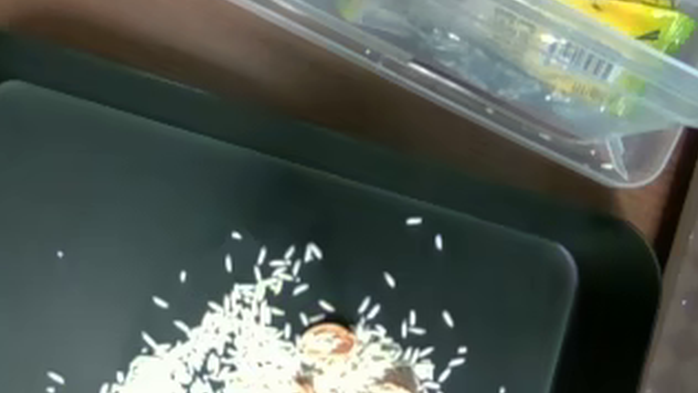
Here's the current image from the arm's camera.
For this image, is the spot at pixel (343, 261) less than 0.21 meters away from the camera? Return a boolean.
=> False
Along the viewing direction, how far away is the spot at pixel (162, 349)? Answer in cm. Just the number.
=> 26.9
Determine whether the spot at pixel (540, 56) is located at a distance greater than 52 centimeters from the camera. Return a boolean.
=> False
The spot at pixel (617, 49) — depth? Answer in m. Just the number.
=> 0.203
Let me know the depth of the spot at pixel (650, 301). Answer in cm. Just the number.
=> 26.7
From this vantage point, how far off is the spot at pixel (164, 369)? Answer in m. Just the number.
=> 0.269
